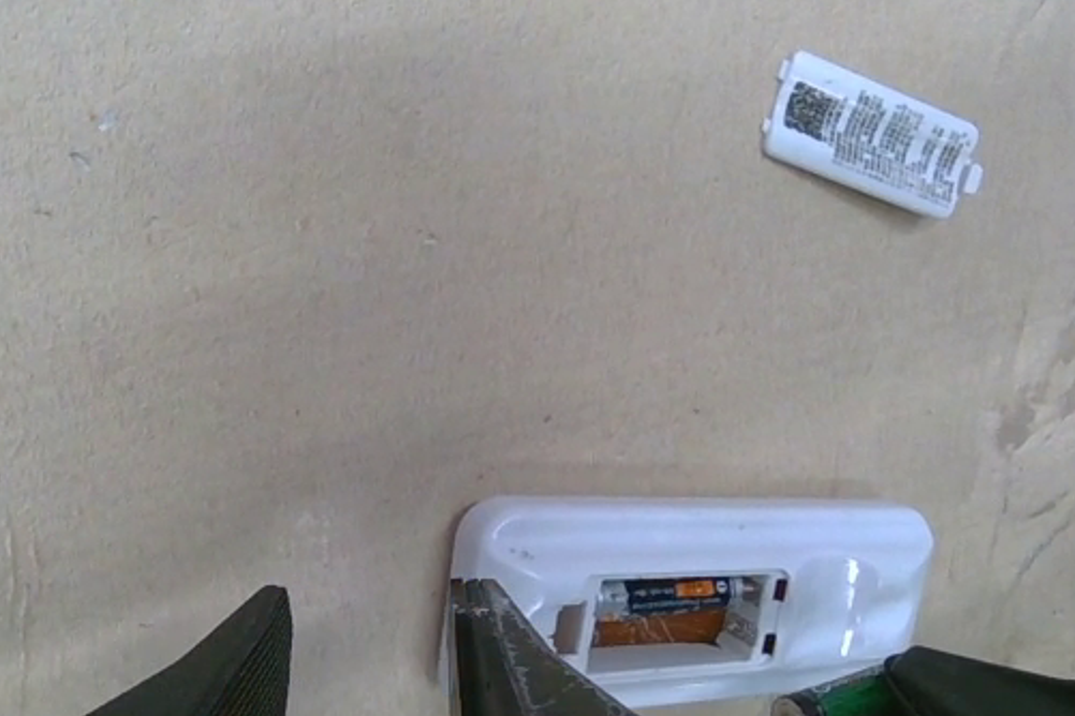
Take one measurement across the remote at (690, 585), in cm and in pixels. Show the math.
Physical size: about 4.8 cm
Endpoints: (689, 702), (691, 501)
Apparent size = sqrt((691 - 689)^2 + (702 - 501)^2) = 201 px
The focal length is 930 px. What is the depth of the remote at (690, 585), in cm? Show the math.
Distance from the camera = focal length * physical size / apparent size = 930 * 4.8 / 201 = 22.2 cm
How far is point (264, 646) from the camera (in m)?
0.114
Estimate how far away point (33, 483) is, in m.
0.167
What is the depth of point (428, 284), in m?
0.187
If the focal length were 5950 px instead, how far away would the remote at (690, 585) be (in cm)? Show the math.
Distance from the camera = focal length * physical size / apparent size = 5950 * 4.8 / 201 = 142.1 cm
